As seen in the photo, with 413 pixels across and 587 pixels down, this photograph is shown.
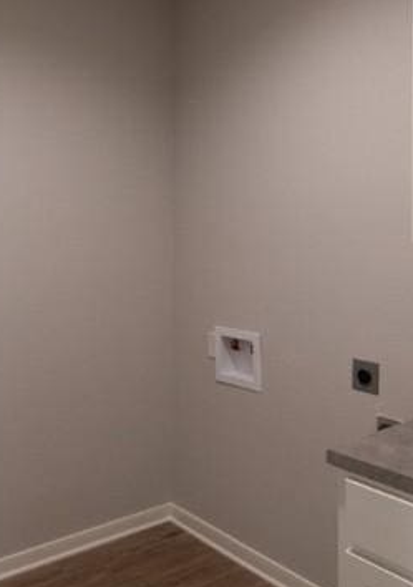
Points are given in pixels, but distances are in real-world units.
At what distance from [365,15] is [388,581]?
1.74 m

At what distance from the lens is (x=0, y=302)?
2531 millimetres

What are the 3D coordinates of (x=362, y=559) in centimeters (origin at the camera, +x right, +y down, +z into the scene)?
(36, 61, 144)

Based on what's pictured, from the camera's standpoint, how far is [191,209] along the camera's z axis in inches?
116

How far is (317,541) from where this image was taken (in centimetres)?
239

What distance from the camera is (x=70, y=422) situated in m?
2.76

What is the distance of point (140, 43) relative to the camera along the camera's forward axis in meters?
2.88

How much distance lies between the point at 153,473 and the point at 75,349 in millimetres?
772

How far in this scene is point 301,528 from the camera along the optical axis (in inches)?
96.9

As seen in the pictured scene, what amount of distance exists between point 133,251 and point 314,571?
5.08 ft

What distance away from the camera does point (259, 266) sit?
2.59 metres

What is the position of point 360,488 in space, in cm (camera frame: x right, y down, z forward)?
(35, 44, 143)

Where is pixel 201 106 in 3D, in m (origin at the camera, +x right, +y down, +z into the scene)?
(-0.02, -0.85, 2.86)

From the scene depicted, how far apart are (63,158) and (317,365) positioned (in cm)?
136

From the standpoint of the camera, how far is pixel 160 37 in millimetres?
2952

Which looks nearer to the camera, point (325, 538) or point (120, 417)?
point (325, 538)

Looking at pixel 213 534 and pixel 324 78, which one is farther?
pixel 213 534

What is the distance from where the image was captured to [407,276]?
2.05m

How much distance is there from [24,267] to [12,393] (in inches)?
20.3

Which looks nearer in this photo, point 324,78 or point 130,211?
point 324,78

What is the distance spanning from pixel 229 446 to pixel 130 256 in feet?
3.19
